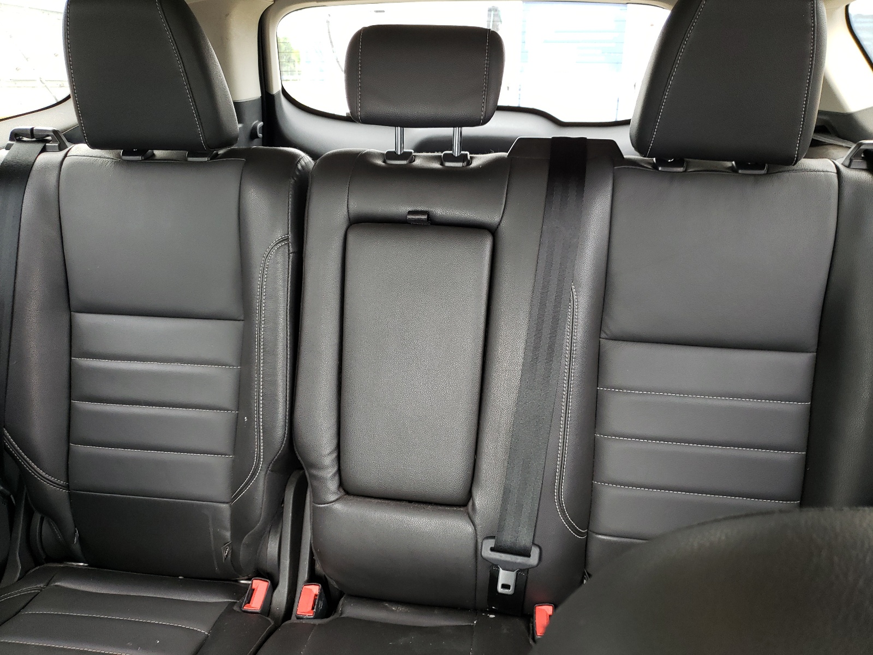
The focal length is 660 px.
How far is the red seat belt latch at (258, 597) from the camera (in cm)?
88.3
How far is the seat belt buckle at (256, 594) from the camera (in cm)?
88.3
